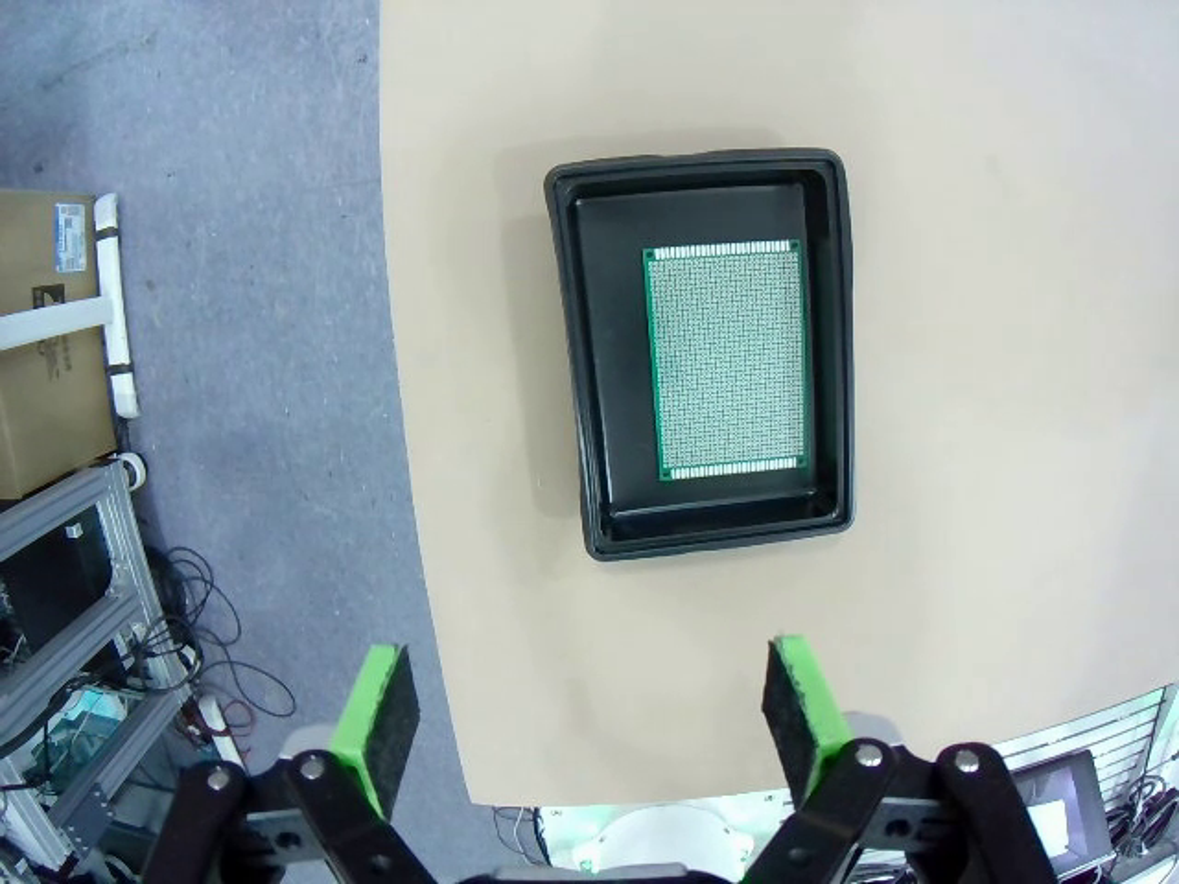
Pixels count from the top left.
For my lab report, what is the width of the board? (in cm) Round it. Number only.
8
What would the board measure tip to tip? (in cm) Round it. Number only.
12
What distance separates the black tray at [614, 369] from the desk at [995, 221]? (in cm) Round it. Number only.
23
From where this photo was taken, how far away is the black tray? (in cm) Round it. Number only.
33
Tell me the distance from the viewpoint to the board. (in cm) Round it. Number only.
33
